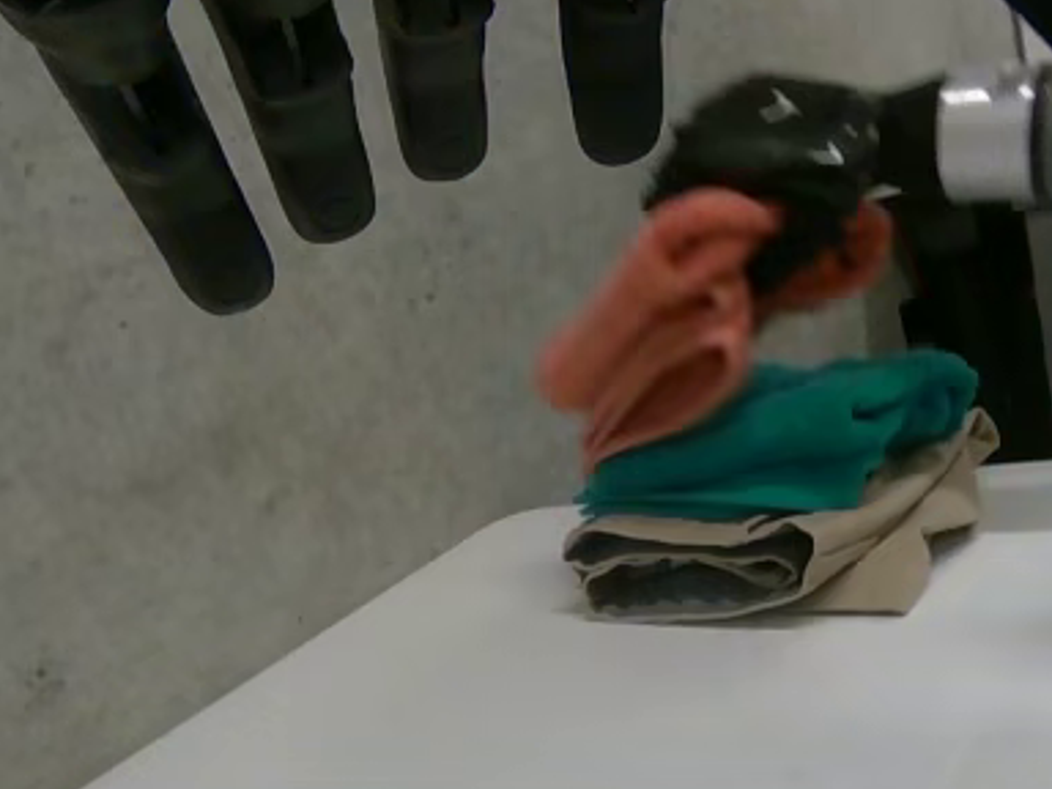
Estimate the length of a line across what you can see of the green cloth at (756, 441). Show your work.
Real size ≈ 21.6 cm
Endpoints: (616, 455), (959, 423)
Size in pixels = √((959 - 616)² + (455 - 423)²) = 344 px
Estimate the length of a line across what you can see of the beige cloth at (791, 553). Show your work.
Real size ≈ 24.1 cm
Endpoints: (591, 610), (976, 501)
Size in pixels = √((976 - 591)² + (610 - 501)²) = 400 px
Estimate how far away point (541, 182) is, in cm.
107.8
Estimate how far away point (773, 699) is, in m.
0.525
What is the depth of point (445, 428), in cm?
95.9
